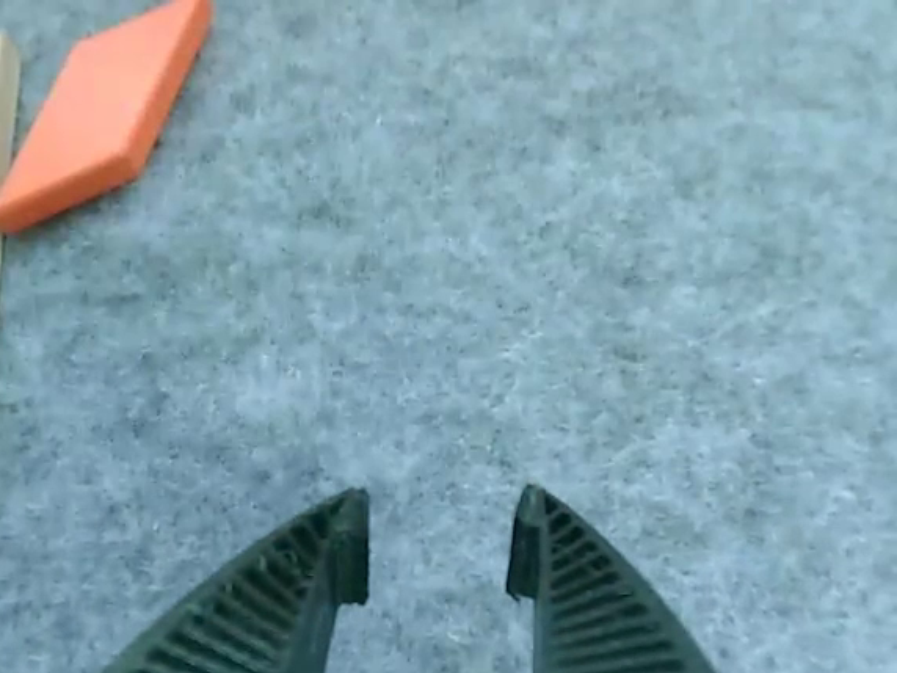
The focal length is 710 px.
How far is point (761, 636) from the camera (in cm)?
13.7
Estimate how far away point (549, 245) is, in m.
0.160
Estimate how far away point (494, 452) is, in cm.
14.8
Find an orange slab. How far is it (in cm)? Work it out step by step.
Position in the image: (93, 134)
Edges: (53, 88), (155, 141)
Size in pixels = sqrt((155 - 53)^2 + (141 - 88)^2) = 115 px
True size: about 2.7 cm
Distance from the camera = focal length * true size / size in pixels = 710 * 2.7 / 115 = 16.7 cm
